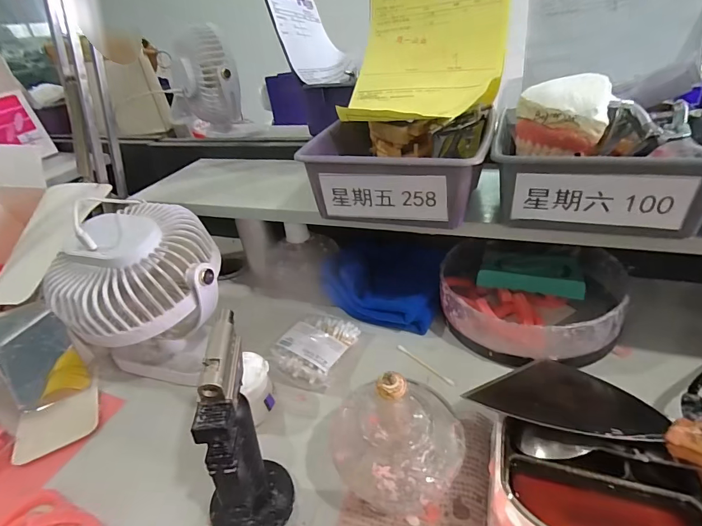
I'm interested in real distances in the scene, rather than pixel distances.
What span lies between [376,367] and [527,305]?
17.8cm

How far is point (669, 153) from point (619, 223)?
0.064 metres

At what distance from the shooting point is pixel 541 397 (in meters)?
0.296

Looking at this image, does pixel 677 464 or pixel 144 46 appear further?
pixel 144 46

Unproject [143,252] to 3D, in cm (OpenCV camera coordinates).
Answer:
(-18.2, -0.9, 33.9)

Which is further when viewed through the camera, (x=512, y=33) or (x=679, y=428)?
(x=512, y=33)

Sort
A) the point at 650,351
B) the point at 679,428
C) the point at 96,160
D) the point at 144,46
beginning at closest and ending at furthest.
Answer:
the point at 679,428
the point at 650,351
the point at 96,160
the point at 144,46

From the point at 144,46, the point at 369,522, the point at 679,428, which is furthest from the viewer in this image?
the point at 144,46

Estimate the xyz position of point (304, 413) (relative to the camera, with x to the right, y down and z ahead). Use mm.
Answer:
(-44, 141, 364)

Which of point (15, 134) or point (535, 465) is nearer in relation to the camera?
point (535, 465)

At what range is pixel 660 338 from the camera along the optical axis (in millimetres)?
396

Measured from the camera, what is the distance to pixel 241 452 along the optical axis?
24.3 cm

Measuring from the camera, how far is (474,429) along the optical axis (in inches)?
12.57

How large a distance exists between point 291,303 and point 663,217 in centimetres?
41.2

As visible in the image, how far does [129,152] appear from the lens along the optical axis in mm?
594

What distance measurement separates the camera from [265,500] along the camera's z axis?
28.7cm

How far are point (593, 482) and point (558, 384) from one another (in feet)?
0.274

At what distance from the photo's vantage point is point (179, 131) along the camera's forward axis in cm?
84.9

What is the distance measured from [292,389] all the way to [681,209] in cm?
34.9

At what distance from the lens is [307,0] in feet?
2.044

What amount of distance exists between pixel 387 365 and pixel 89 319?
0.271 m

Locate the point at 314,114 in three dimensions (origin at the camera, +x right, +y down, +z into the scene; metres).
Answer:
(-0.050, -0.207, 0.539)

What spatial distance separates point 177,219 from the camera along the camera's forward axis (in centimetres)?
37.7
